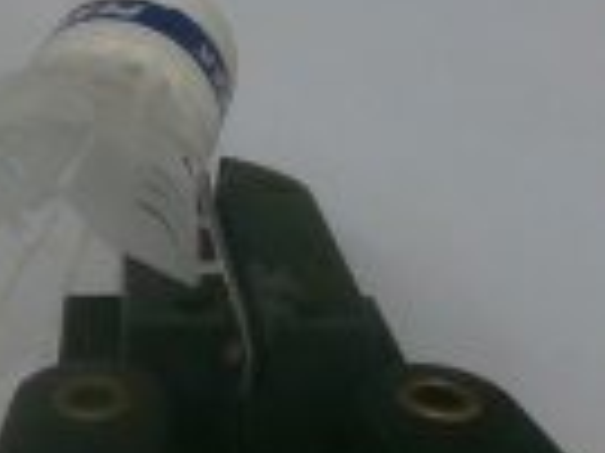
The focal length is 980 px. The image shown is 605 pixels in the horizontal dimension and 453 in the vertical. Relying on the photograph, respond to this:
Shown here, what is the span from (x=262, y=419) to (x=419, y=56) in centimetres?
19.7

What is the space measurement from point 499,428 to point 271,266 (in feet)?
0.081

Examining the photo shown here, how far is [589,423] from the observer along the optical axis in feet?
0.736

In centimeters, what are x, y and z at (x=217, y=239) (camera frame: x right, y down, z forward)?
(-0.9, 0.1, 9.7)

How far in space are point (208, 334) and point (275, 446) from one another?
10mm

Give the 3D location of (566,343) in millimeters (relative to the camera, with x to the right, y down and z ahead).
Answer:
(57, 26, 233)

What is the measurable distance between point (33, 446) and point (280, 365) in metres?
0.021

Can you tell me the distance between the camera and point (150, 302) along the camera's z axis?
8.3 cm

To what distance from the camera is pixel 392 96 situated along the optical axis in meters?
0.255

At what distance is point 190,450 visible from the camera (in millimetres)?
80

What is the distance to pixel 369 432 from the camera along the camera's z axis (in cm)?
7.2

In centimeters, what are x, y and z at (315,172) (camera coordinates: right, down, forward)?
(0.2, -1.3, 24.0)

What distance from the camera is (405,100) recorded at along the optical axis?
256 millimetres

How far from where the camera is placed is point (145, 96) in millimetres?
127

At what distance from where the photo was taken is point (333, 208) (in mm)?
236

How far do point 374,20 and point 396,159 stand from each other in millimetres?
44

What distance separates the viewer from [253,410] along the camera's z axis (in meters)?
0.080
